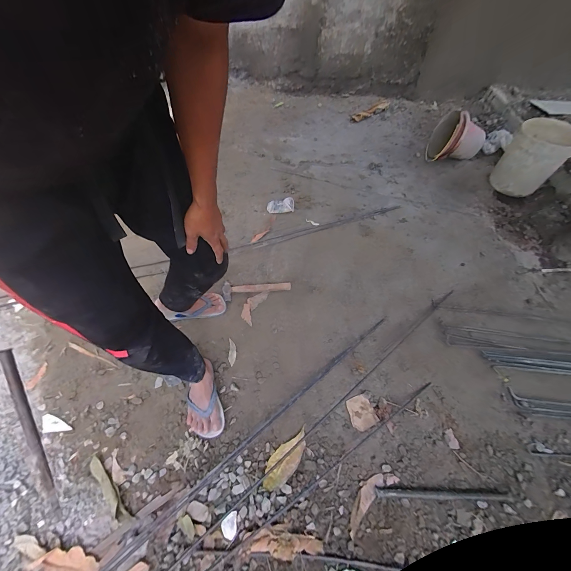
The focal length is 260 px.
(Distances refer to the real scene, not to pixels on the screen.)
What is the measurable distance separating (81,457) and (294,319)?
2.684 feet

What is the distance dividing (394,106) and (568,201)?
4.789ft

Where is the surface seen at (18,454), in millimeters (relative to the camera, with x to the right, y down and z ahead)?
(-804, 510, 782)

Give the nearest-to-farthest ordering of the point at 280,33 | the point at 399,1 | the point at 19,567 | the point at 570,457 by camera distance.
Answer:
the point at 19,567
the point at 570,457
the point at 399,1
the point at 280,33

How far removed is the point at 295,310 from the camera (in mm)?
1121

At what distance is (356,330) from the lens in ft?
3.564

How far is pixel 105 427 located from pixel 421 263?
4.792 feet

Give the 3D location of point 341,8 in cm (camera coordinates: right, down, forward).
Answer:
(40.5, -201.6, 188.6)

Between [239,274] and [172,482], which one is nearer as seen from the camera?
[172,482]

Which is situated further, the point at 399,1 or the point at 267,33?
the point at 267,33

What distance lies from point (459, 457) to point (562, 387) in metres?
0.496

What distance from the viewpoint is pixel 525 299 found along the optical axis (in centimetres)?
118.7

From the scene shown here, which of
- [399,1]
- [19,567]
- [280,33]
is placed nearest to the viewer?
[19,567]

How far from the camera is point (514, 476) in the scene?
814mm

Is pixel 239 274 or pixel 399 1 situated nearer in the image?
pixel 239 274

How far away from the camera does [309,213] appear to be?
1477 mm

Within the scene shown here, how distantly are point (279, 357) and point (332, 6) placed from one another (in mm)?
2504

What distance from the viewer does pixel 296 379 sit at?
94.4 cm

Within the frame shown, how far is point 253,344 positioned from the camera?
1.042 m

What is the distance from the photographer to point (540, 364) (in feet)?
3.220

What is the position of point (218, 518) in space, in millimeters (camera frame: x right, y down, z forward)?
(-187, 650, 723)

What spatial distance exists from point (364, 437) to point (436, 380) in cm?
35.8

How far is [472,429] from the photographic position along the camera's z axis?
89.1cm
